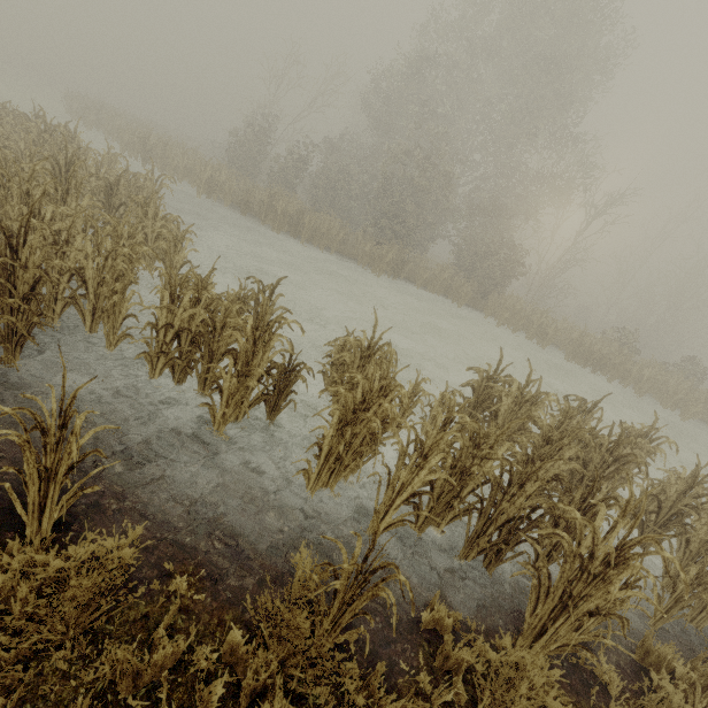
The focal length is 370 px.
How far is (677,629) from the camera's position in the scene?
4.91 metres

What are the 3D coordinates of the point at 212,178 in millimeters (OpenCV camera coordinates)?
(-7642, -9446, 19854)

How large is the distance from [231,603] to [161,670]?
669 mm

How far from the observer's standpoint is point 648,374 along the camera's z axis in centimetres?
1855

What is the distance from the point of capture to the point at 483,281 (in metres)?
23.2

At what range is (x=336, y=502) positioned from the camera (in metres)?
4.57

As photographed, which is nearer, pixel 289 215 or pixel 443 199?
pixel 289 215

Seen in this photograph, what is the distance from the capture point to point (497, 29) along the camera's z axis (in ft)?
75.7

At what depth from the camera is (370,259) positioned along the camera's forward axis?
19.9 meters

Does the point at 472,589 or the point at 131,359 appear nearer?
the point at 472,589

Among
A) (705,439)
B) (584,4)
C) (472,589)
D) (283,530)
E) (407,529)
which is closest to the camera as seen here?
(283,530)

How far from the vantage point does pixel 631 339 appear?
22.2 m

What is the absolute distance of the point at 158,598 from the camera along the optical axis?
2858mm

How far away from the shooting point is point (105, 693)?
2.29m

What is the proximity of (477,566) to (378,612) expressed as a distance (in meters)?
1.69

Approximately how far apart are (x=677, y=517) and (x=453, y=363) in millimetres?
6677

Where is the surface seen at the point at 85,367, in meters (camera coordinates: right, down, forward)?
(-3.62, 0.18, 4.94)

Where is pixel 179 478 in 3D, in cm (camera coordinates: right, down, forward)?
(-189, 135, 397)

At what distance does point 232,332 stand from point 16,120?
13390 mm

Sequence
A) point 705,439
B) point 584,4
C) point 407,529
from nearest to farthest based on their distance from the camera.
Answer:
point 407,529, point 705,439, point 584,4

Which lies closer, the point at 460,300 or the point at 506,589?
the point at 506,589

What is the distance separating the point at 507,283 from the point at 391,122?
512 inches
